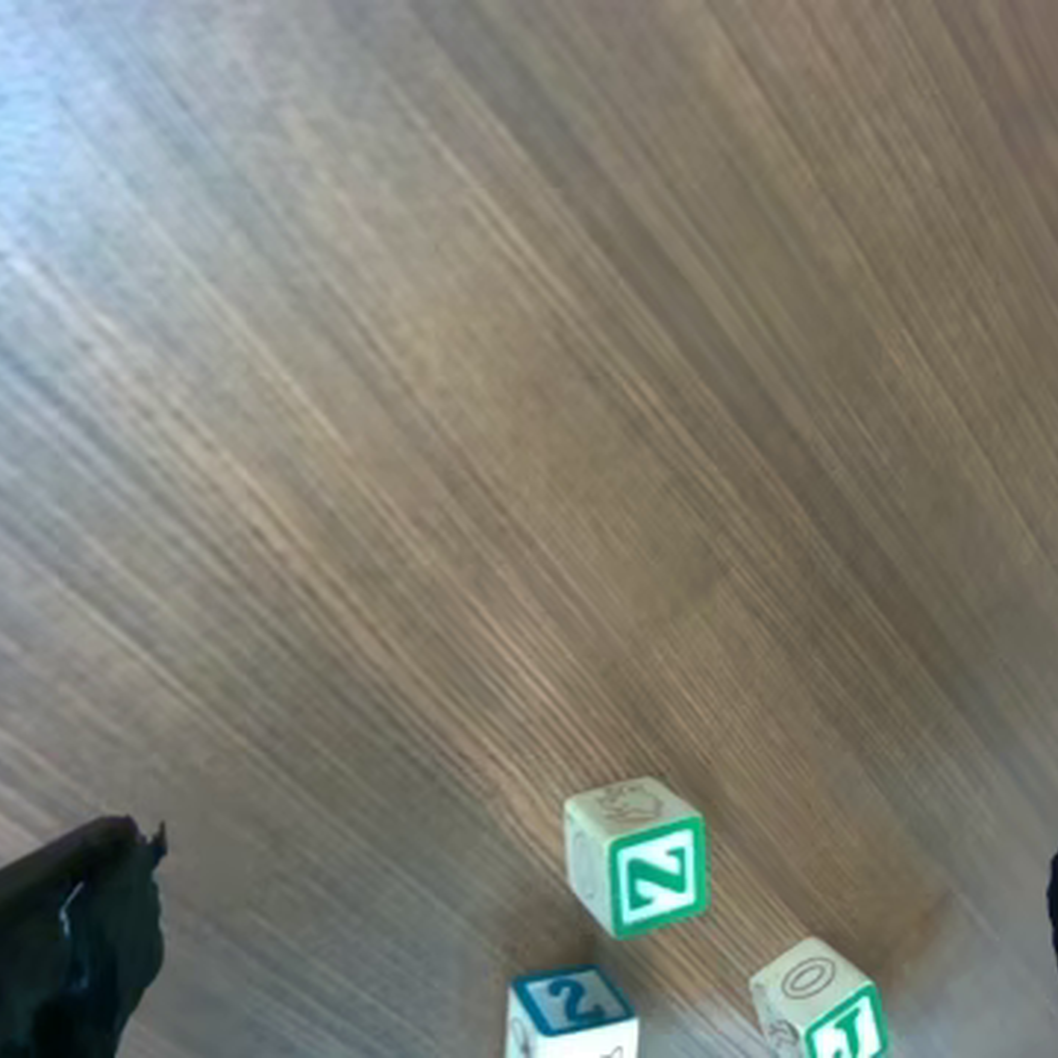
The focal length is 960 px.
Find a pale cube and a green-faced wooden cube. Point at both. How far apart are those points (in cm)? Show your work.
Pale cube: pixel (815, 997), depth ≈ 30.2 cm
Green-faced wooden cube: pixel (633, 824), depth ≈ 25.9 cm
Difference across the image ≈ 9.0 cm
Depth difference = 30.2 − 25.9 = 4.3 cm
Straight-line distance = √(difference across the image² + depth difference²) = √(9.0² + 4.3²) = 10.0 cm
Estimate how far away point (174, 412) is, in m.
0.222
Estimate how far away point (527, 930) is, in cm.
28.0
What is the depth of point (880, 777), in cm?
33.4
